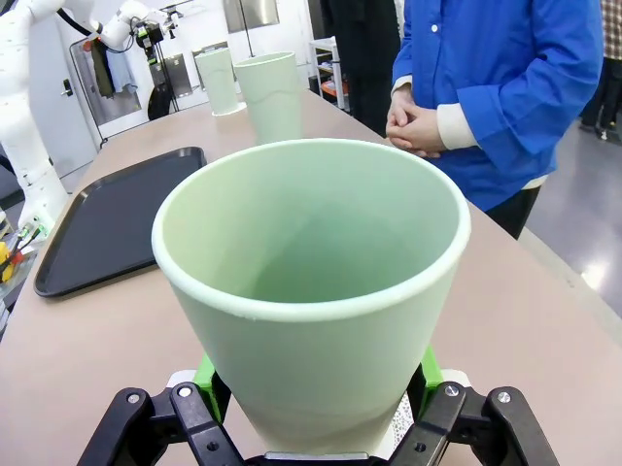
How far is point (427, 118) to point (237, 213) (millimeters)? 505 mm
How far is point (58, 69) to point (227, 14) (millimeters)? 2048 mm
How far is point (54, 202) to point (518, 50) (millimeters)? 1064 mm
Tell me how far into the scene point (227, 14) sits, measured from the camera. Answer in millimeters. 3262 mm
Out of point (518, 50) and point (54, 202), which one is the farther away? point (54, 202)
Which one is less deep in the scene, point (58, 69) or point (398, 353)? point (398, 353)
Answer this for the image: point (237, 213) closer to the camera than point (427, 118)? (yes/no) yes
